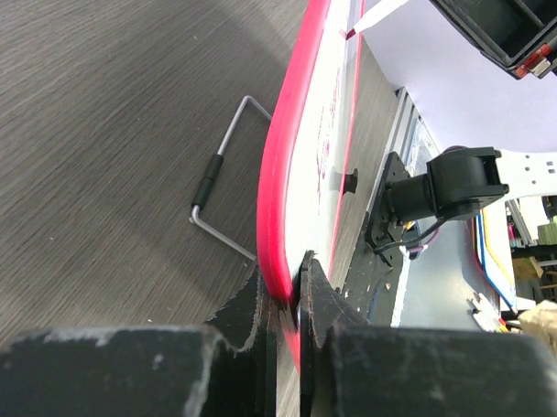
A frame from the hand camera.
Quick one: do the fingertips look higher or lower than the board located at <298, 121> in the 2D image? Lower.
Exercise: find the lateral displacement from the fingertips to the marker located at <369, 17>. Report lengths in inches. Right: 1.9 inches.
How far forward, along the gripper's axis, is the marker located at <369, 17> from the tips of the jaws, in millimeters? 144 millimeters.
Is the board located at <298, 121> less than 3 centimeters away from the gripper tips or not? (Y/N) N.
